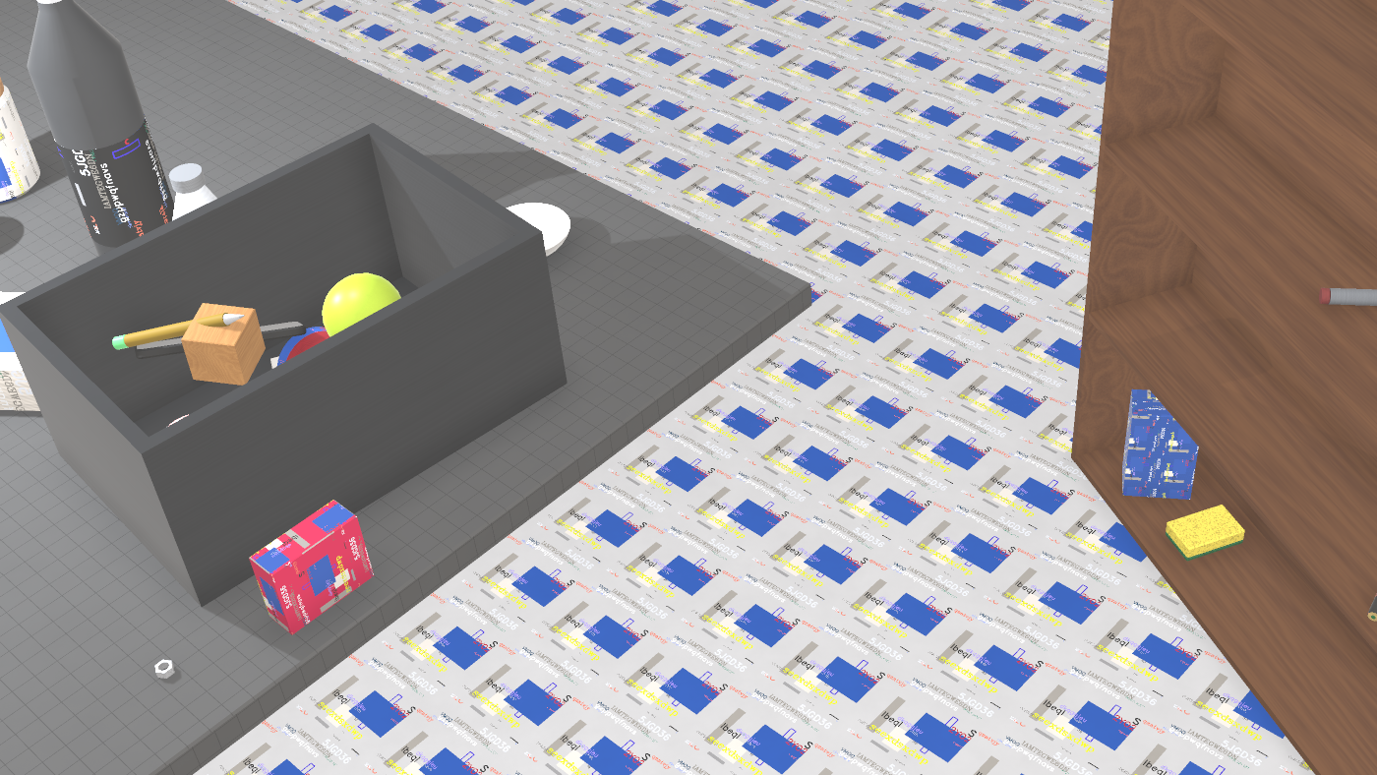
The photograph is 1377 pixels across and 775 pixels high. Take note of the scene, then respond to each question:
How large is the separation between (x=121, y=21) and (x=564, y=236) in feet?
2.710

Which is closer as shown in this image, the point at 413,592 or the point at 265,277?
the point at 413,592

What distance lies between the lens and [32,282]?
1.743 m

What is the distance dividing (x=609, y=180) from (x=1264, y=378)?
142.0cm

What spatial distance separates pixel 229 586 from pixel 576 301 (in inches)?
17.50

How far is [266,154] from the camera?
189.5 centimetres

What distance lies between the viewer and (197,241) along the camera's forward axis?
1.514 meters

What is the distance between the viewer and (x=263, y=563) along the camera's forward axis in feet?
4.308

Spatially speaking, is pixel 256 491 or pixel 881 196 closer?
pixel 256 491

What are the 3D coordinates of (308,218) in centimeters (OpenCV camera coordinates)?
(-35.3, -15.7, 158.5)

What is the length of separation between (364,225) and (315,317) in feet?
0.331

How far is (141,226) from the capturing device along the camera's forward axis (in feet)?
5.575

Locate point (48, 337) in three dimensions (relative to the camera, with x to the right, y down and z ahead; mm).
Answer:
(-547, -42, 1457)

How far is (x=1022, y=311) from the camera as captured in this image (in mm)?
2887

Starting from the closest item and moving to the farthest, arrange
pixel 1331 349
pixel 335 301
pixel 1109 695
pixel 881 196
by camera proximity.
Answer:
1. pixel 335 301
2. pixel 1331 349
3. pixel 1109 695
4. pixel 881 196

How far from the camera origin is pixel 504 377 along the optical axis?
1495 millimetres

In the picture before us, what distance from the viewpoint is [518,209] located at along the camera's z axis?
173.7 centimetres
